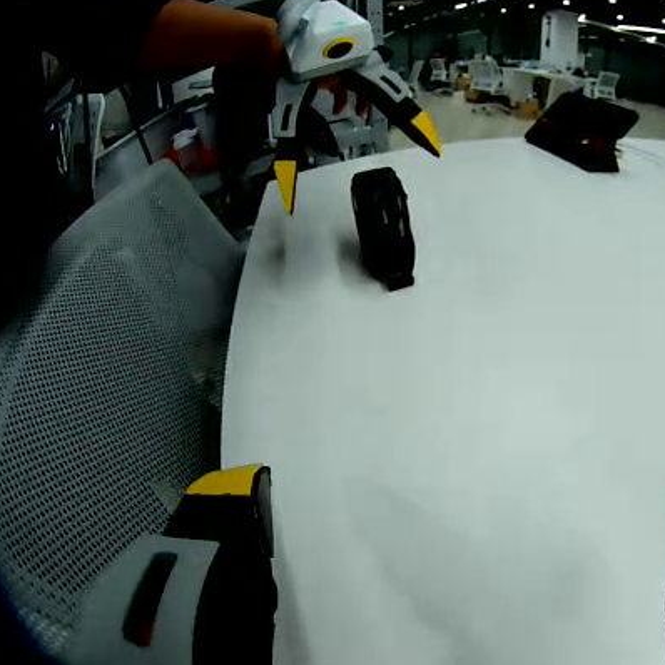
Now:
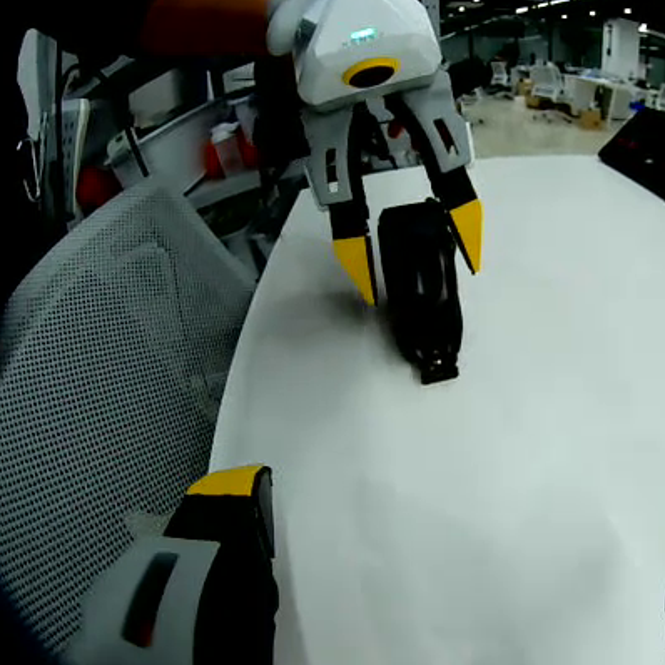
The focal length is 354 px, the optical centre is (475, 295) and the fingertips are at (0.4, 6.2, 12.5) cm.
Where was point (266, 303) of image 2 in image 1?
[251, 294]
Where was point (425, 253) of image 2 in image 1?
[388, 195]
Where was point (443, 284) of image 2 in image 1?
[400, 222]
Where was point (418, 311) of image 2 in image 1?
[386, 245]
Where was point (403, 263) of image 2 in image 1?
[372, 208]
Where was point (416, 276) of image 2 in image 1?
[382, 212]
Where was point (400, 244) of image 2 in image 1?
[369, 194]
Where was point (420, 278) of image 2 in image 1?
[384, 213]
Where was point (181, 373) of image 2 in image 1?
[181, 360]
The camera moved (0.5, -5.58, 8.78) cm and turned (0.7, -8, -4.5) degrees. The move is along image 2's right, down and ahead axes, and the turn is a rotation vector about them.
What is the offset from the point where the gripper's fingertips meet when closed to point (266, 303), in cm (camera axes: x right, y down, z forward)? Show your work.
In image 1: (251, 294)
Lens distortion: too large to triangulate
Estimated depth ~ 26.8 cm
Right of the camera ~ -18.1 cm
Down from the camera ~ 0.7 cm
From the fingertips = (right, down, depth) - fingertips = (-18.1, 0.7, 26.8) - (0.4, 6.2, 12.5) = (-18.5, -5.5, 14.3) cm
Between the fingers? no
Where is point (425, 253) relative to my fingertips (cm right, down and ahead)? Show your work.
In image 1: (388, 195)
Lens distortion: too large to triangulate
Estimated depth ~ 20.2 cm
Right of the camera = (x - centre x) * depth / focal length = (425 - 475) * 20.2 / 354 = -2.9 cm
Down from the camera = (y - centre y) * depth / focal length = (253 - 295) * 20.2 / 354 = -2.4 cm
From the fingertips = (right, down, depth) - fingertips = (-2.9, -2.4, 20.2) - (0.4, 6.2, 12.5) = (-3.3, -8.6, 7.7) cm
Between the fingers? no
